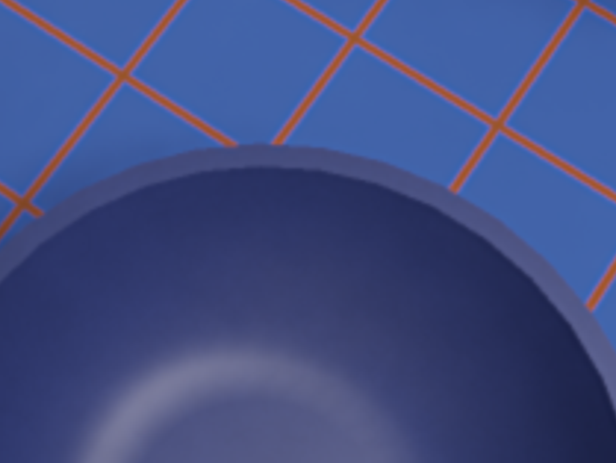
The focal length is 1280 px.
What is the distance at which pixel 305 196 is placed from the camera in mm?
162

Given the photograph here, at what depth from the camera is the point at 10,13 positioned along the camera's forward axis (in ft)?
0.630

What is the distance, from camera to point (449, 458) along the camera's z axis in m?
0.169

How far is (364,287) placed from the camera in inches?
6.65

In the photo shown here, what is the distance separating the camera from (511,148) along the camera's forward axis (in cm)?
19.2

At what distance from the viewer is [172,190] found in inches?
6.19

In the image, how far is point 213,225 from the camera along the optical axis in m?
0.164
